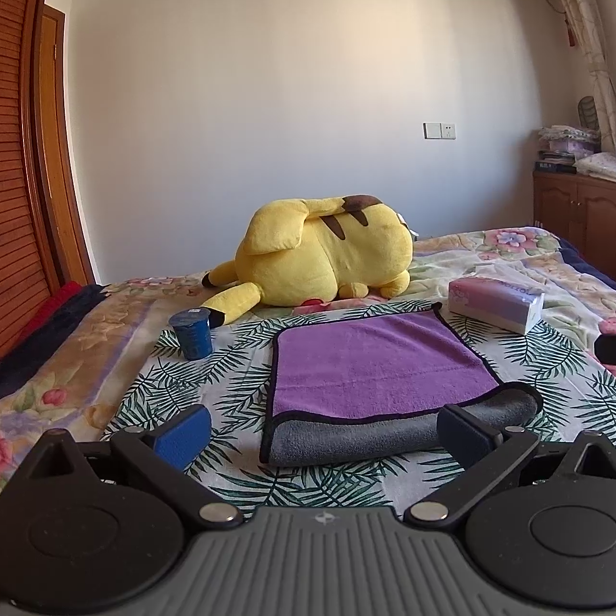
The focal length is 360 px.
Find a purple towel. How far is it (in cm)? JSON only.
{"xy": [381, 362], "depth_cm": 47.5}
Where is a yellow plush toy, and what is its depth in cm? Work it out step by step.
Location: (323, 252)
Opposite edges: (297, 199), (313, 303)
Size in the image = √((313 - 297)² + (303 - 199)²) = 105 px
Physical size ≈ 22.3 cm
Distance = focal length × physical size / size in the image = 360 × 22.3 / 105 = 76.5 cm
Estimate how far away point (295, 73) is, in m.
1.38
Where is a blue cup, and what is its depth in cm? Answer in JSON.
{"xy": [191, 336], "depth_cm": 51.4}
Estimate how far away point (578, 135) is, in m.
1.27
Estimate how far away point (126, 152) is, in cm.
144.7
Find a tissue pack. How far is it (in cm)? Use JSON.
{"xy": [496, 304], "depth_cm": 52.7}
